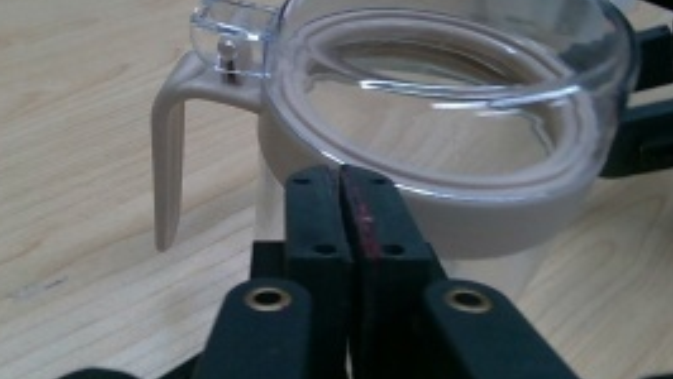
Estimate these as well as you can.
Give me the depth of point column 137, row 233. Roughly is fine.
The camera is 202 millimetres from point column 137, row 233.
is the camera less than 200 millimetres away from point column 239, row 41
yes
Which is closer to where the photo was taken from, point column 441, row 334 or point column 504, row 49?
That would be point column 441, row 334.
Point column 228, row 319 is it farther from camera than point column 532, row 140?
no
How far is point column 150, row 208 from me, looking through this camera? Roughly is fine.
I'd say 212 millimetres.
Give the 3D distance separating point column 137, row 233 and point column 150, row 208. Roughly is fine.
Looks like 14 millimetres.
